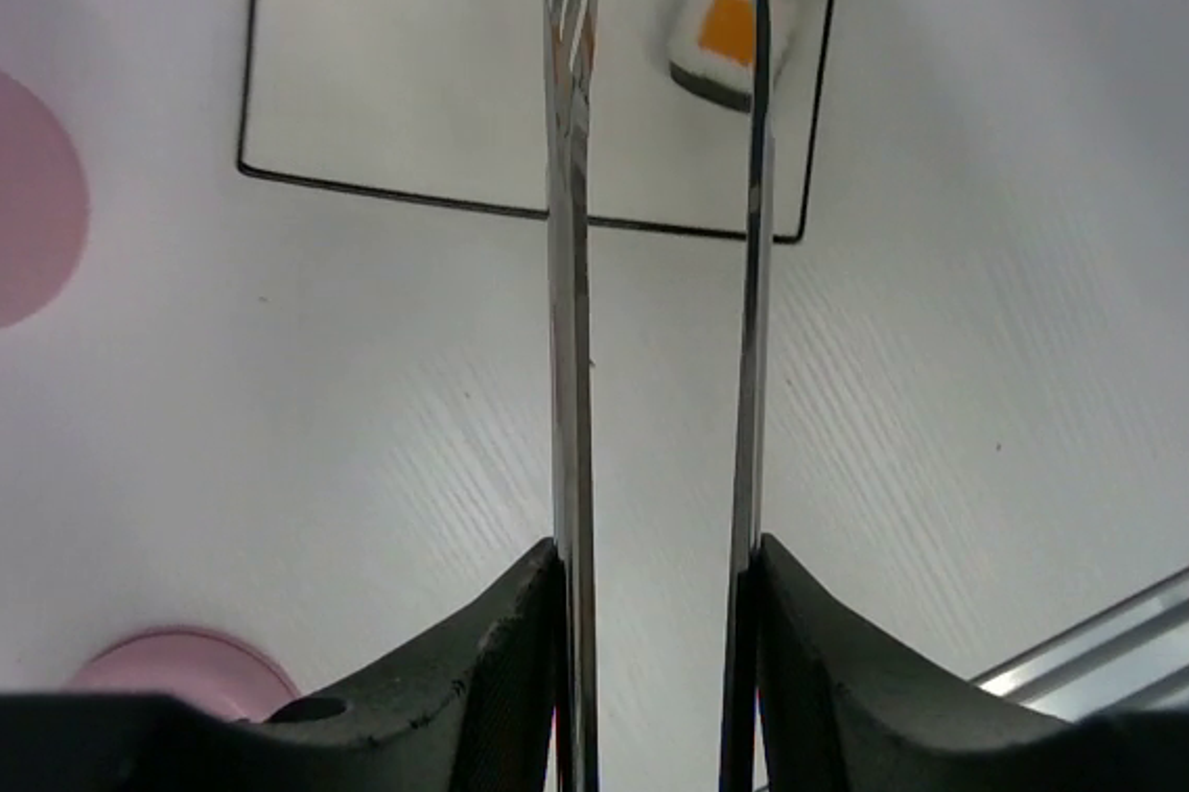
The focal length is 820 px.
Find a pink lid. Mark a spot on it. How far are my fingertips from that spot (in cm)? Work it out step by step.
Where the fingertips would meet: at (650, 553), depth: about 14.9 cm
Pink lid: at (32, 180), depth: about 29.5 cm
Forward = object depth - fingertip depth = 29.5 - 14.9 = 14.6 cm
Right of the fingertips: about -22.7 cm
Down from the fingertips: about -11.7 cm
Total distance = sqrt(forward^2 + right^2 + down^2) = sqrt(14.6^2 + (-22.7)^2 + (-11.7)^2) = 29.4 cm
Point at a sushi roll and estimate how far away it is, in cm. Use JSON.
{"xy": [711, 49], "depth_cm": 29.3}
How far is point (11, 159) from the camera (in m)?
0.289
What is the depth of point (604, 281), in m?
0.335
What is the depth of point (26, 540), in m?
0.340
